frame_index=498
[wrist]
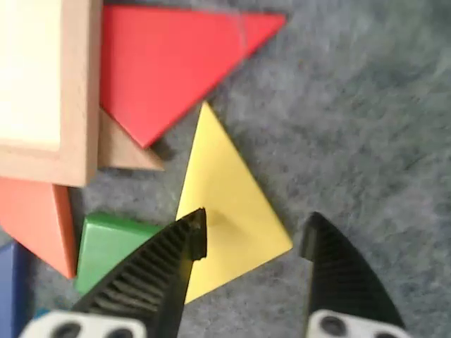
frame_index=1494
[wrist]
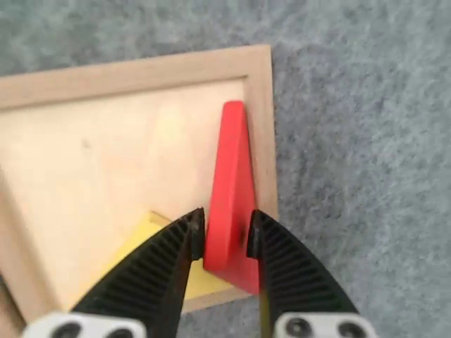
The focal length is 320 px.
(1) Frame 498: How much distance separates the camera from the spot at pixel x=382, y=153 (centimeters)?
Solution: 12.6cm.
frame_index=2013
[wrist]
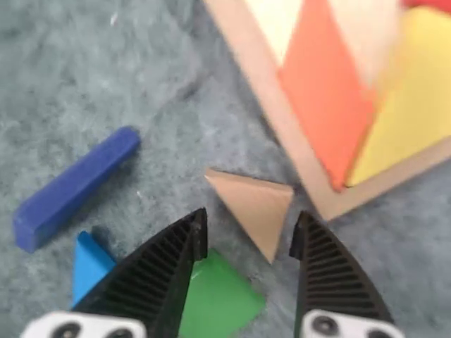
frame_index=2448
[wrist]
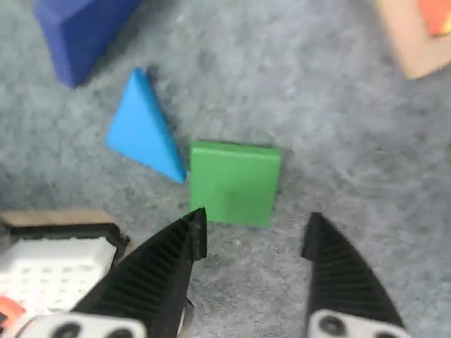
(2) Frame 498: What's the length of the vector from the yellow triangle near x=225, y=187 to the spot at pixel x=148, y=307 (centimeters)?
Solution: 5.9cm.
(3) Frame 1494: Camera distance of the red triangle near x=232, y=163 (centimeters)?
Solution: 12.8cm.
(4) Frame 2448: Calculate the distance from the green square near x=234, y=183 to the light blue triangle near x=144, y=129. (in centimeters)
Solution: 4.1cm.
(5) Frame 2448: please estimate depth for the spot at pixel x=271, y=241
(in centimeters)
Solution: 15.5cm.
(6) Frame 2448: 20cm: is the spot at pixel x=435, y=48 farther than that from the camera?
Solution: Nope.
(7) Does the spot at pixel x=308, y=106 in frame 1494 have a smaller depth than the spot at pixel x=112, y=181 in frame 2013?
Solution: Nope.
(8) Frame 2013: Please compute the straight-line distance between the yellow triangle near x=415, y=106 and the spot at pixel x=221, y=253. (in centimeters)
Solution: 9.6cm.
